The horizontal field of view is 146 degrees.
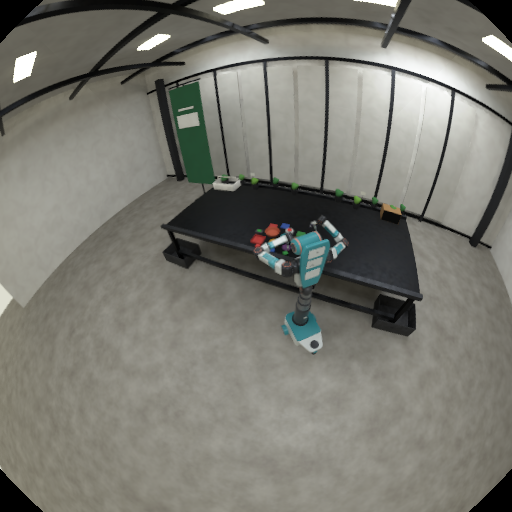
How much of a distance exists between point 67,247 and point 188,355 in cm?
493.5

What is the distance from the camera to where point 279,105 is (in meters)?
3.581

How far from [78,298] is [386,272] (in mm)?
5128

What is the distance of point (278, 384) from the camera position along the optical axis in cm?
187.5

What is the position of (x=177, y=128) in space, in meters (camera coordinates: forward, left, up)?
(3.586, 1.741, 2.828)

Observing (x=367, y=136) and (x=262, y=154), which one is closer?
(x=367, y=136)

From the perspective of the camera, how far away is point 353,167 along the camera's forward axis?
391.5 cm

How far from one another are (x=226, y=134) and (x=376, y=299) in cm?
507.3

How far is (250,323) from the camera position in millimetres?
2462

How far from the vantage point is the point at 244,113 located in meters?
4.024

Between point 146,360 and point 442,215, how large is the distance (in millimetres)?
6528

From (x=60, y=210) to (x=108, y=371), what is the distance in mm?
4429

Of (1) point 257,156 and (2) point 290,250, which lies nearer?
(2) point 290,250

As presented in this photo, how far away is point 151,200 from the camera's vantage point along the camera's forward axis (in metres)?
5.398

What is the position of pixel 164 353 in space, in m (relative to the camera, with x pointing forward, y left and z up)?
(2.181, 1.175, -1.252)

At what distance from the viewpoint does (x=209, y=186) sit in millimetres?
5569

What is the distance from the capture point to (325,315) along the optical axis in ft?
8.016

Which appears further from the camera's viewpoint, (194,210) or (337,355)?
(194,210)

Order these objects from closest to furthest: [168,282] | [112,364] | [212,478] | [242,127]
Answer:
[212,478] → [112,364] → [168,282] → [242,127]

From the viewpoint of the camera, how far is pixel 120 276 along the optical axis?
320.6 cm

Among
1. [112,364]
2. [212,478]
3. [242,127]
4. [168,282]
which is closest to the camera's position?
[212,478]

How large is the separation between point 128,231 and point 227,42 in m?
5.322

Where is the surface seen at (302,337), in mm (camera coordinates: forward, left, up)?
(2049, -513, -900)
